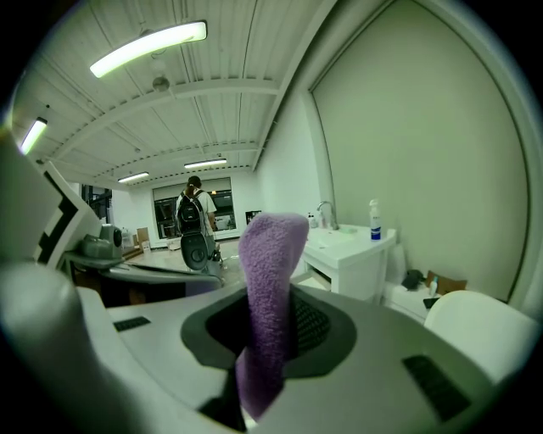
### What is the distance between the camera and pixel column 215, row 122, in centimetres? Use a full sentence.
The z-distance from the camera to pixel column 215, row 122 is 203 centimetres.

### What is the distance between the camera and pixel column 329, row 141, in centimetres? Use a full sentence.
The z-distance from the camera to pixel column 329, row 141 is 122 centimetres.

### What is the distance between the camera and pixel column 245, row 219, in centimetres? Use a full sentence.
The z-distance from the camera to pixel column 245, row 219 is 454 centimetres.

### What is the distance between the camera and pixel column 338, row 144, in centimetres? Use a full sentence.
The z-distance from the camera to pixel column 338, row 144 is 111 centimetres.

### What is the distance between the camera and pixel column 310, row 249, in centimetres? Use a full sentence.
The z-distance from the camera to pixel column 310, row 249 is 66 centimetres.

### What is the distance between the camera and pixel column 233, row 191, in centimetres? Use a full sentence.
The z-distance from the camera to pixel column 233, row 191 is 442 centimetres.

